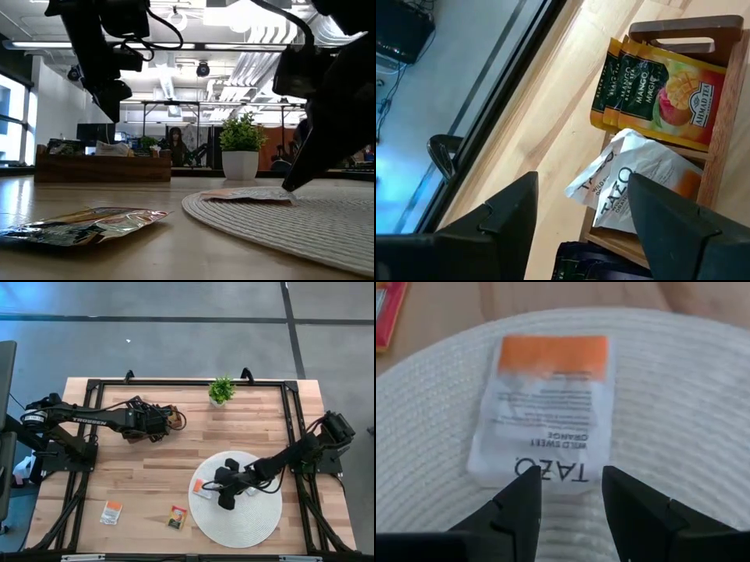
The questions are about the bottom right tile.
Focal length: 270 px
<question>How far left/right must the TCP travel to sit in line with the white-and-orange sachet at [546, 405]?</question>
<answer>Left by 0.013m</answer>
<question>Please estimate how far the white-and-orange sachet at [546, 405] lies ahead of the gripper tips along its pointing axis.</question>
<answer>0.037m</answer>
